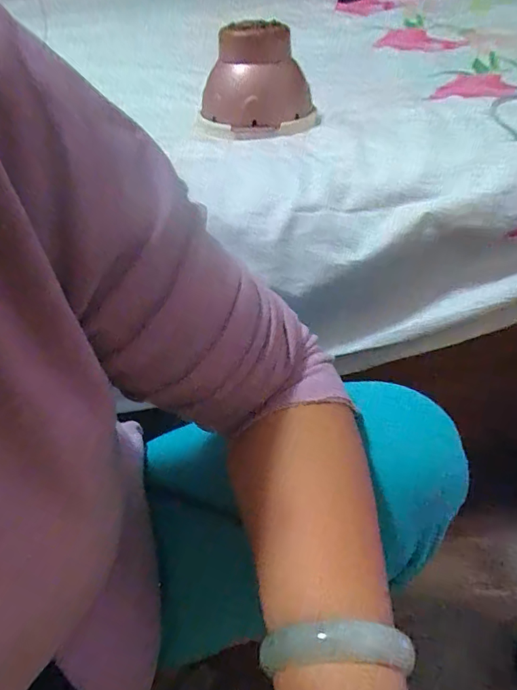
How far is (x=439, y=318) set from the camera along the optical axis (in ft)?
1.485

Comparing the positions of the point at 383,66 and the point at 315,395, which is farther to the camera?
the point at 383,66

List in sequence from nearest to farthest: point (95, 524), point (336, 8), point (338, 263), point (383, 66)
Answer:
1. point (95, 524)
2. point (338, 263)
3. point (383, 66)
4. point (336, 8)

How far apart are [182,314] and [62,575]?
13.2 centimetres

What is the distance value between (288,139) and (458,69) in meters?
0.385

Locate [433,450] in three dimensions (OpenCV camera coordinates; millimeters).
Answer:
(128, 77, 317)

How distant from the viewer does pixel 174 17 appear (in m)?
1.131

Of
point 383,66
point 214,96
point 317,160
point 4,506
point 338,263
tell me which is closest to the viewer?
point 4,506

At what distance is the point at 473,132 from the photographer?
502 millimetres

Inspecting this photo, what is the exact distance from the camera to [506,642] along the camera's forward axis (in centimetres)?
55.2

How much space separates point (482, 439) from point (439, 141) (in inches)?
15.82

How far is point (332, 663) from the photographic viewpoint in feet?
0.593

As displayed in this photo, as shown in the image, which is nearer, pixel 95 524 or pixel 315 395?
pixel 95 524

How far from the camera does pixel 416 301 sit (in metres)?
0.445

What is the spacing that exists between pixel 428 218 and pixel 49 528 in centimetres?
39.0

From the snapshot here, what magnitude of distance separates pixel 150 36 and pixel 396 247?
3.914 feet

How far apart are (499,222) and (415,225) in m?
0.079

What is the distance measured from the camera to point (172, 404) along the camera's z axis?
0.235 m

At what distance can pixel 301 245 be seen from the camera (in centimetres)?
41.6

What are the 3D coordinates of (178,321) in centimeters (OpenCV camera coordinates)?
(-3.8, -1.1, 20.6)

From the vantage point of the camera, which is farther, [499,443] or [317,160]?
[499,443]

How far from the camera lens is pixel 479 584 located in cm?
59.1

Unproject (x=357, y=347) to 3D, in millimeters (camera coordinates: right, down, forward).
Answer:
(106, 3, 462)
